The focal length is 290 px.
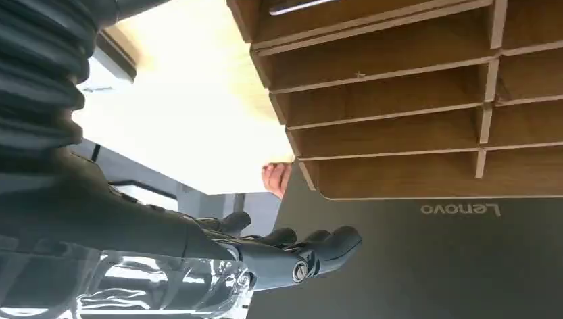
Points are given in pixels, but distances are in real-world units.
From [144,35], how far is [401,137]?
9.37 inches

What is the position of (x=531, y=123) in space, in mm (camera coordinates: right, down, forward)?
(126, -18, 146)

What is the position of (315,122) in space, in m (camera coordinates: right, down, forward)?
(0.019, -0.021, 0.165)

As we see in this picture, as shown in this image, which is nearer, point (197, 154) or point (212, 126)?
point (212, 126)

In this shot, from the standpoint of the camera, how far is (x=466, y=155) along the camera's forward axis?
0.176m

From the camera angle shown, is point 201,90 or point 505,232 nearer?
point 505,232

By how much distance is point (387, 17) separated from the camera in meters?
0.119

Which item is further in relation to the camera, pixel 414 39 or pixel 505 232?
pixel 505 232

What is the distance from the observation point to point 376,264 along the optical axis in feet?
0.816

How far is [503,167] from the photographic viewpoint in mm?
166

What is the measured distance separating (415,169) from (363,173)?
0.031 metres

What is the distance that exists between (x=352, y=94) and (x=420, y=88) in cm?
3.5

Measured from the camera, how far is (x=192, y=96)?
1.157 feet

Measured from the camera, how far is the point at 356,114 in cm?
15.8

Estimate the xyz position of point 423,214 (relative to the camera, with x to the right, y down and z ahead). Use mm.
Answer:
(128, 50, 262)

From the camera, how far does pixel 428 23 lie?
13.9 centimetres

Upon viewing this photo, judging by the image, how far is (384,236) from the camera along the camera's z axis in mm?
262

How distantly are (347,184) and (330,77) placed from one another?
79mm

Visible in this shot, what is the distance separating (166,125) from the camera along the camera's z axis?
1.404 feet

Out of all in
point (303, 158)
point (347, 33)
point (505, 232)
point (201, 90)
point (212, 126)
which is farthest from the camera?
point (212, 126)

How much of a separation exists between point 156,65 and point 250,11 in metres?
0.201

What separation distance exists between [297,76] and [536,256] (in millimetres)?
221

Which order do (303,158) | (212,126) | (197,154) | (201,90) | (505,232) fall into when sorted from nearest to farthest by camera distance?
(303,158), (505,232), (201,90), (212,126), (197,154)
